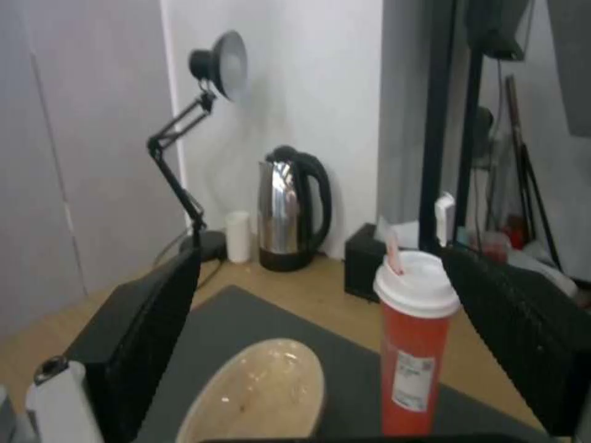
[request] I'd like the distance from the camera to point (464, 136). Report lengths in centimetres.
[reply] Around 111.3cm
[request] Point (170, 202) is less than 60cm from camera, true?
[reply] No
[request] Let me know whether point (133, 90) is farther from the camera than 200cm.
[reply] No
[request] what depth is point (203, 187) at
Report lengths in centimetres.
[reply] Around 114.6cm
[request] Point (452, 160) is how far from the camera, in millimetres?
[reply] Around 1136mm
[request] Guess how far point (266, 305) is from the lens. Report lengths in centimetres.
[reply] Around 66.2cm
